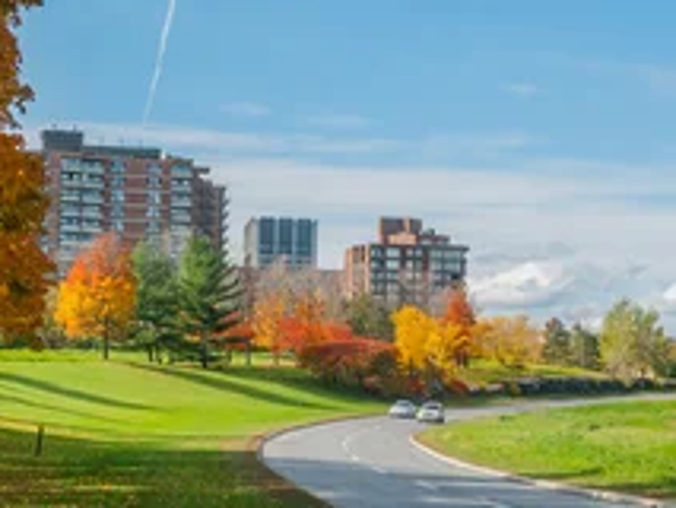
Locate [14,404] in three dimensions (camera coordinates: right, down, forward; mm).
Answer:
(-17373, 8214, 76864)

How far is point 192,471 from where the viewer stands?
36957mm

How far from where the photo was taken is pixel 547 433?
5721 cm

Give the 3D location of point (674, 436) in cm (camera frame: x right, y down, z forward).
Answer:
(1409, 772, 5429)

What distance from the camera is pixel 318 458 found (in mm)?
45572

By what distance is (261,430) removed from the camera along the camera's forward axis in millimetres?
70179

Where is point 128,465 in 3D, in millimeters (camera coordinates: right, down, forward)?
(-5767, 5956, 39170)

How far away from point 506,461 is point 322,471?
772 centimetres

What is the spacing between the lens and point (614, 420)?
76.4 m

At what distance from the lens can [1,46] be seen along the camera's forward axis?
28860 mm

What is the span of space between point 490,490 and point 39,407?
1899 inches

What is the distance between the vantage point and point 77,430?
63.5 m

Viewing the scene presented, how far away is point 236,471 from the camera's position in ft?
123

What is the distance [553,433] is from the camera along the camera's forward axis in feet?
186
